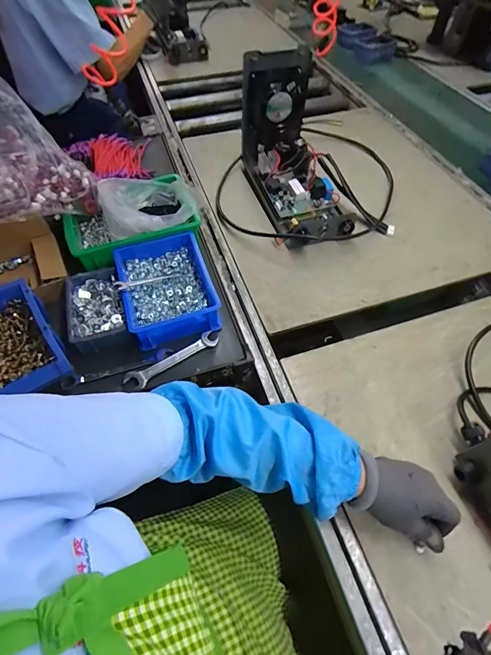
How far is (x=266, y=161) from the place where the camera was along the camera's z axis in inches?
31.78

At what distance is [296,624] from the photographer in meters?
0.516

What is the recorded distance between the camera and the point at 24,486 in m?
0.203

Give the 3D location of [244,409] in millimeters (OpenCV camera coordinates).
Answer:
(-1, 93, 394)

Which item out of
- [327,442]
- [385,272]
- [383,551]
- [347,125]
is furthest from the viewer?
[347,125]

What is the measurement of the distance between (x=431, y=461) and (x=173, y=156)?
90.5cm

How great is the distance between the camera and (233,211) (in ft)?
2.664

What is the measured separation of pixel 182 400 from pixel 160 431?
4.7cm

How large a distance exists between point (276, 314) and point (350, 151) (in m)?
0.556

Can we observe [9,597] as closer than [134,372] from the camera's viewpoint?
Yes

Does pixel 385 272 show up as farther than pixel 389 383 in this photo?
Yes

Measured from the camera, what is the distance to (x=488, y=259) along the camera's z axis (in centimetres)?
71.0

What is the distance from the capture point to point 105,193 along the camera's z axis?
64.8cm

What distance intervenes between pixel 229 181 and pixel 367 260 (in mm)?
406

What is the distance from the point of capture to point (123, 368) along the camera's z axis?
1.829 ft

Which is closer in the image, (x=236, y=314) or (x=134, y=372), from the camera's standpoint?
(x=134, y=372)

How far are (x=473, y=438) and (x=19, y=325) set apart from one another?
2.304 ft

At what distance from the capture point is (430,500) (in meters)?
0.379

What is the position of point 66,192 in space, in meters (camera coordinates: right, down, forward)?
(-0.335, -0.253, 0.650)

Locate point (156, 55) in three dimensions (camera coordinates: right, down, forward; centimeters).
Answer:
(-33.4, -101.3, 129.9)

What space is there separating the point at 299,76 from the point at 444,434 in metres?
0.775

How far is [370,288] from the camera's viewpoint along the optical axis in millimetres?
670

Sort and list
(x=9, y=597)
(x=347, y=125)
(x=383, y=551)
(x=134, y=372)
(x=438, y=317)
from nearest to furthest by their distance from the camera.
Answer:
(x=9, y=597) → (x=383, y=551) → (x=134, y=372) → (x=438, y=317) → (x=347, y=125)
